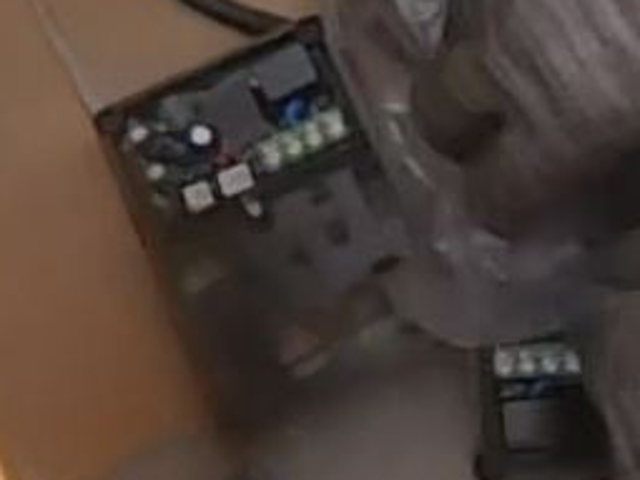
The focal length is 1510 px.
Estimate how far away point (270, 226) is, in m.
0.498
